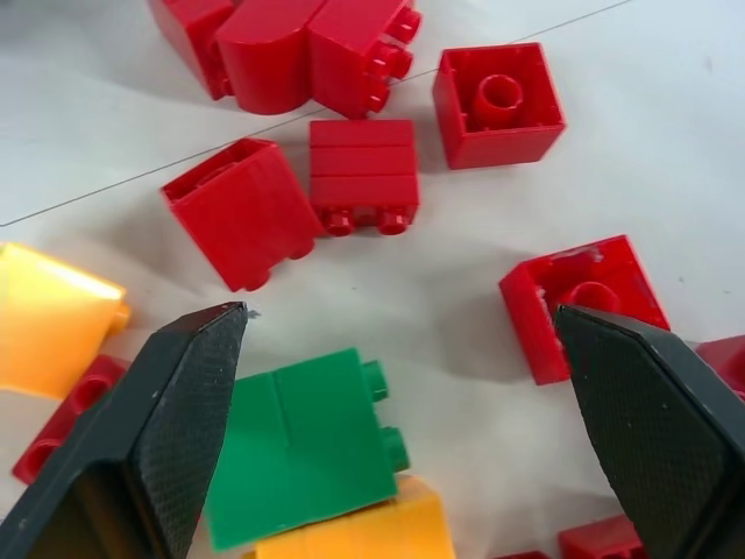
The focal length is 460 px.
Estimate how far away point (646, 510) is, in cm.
7.1
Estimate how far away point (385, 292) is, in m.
0.14
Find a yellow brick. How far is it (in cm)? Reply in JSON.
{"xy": [355, 538], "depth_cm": 9.8}
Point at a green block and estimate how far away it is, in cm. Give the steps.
Pixel: (305, 448)
Edges: (272, 370), (315, 520)
Size in the image = sqrt((315 - 272)^2 + (520 - 370)^2) = 156 px
Actual size ≈ 3.4 cm
Distance = focal length * actual size / size in the image = 460 * 3.4 / 156 = 10.0 cm
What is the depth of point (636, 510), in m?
0.07
